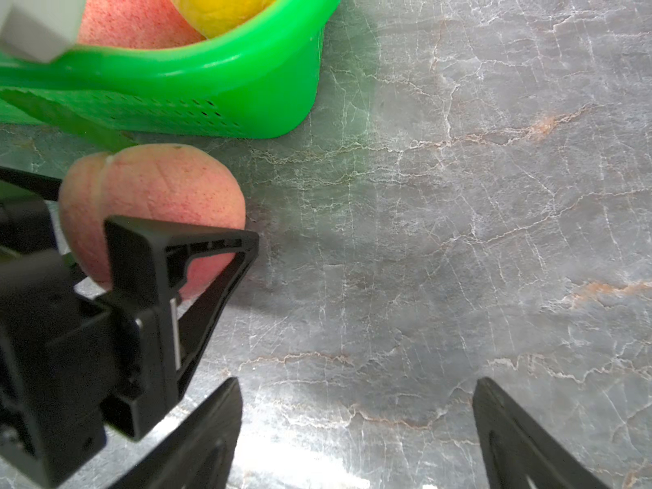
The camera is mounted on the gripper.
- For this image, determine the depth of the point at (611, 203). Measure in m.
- 0.150 m.
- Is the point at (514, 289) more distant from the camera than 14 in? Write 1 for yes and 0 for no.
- 0
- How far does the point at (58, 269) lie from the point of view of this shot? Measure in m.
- 0.076 m.
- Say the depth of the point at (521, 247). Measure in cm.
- 15.3 cm.
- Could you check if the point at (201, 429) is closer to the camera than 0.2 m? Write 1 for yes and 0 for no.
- 1
